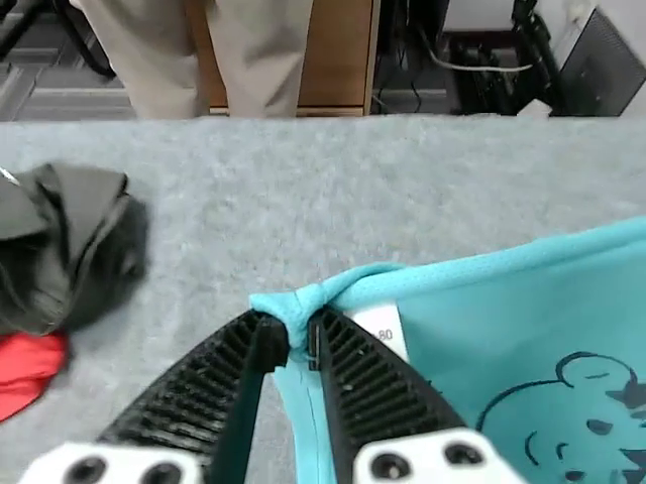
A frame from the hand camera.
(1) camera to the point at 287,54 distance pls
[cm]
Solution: 61.0 centimetres
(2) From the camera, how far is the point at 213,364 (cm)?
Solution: 10.2 centimetres
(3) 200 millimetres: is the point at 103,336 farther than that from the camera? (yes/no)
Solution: Yes
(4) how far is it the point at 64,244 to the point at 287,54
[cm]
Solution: 41.4 centimetres
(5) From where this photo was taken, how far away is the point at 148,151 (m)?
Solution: 0.415 metres
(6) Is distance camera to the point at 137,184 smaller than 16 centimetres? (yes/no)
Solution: No
